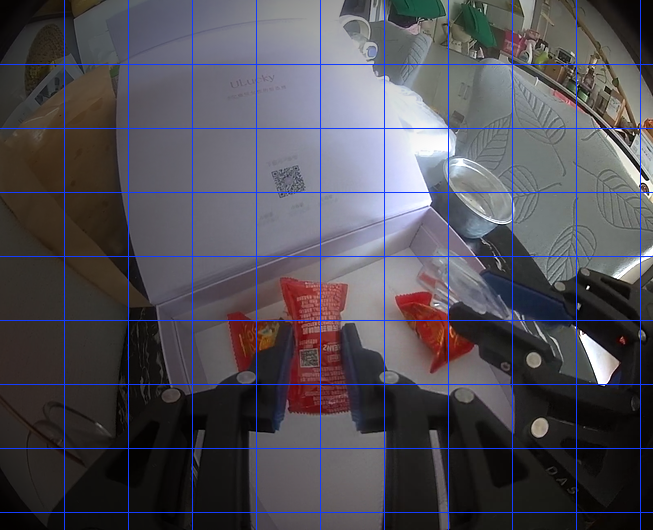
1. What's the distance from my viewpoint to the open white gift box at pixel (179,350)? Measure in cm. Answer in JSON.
{"answer_cm": 13.8}
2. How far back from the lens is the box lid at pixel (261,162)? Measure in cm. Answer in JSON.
{"answer_cm": 15.0}
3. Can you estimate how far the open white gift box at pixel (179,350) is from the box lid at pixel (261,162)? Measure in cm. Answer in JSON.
{"answer_cm": 13.3}
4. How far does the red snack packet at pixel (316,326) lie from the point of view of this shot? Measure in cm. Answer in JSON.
{"answer_cm": 11.9}
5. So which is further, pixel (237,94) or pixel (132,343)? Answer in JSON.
{"answer": "pixel (132,343)"}
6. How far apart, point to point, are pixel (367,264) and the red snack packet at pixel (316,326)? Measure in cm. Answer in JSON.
{"answer_cm": 11.2}
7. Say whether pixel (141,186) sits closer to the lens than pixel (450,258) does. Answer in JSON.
{"answer": false}
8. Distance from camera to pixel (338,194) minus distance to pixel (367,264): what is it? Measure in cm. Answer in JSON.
{"answer_cm": -5.3}
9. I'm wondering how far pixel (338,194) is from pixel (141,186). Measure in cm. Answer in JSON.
{"answer_cm": 13.4}
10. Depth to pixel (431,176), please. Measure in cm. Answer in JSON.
{"answer_cm": 23.3}
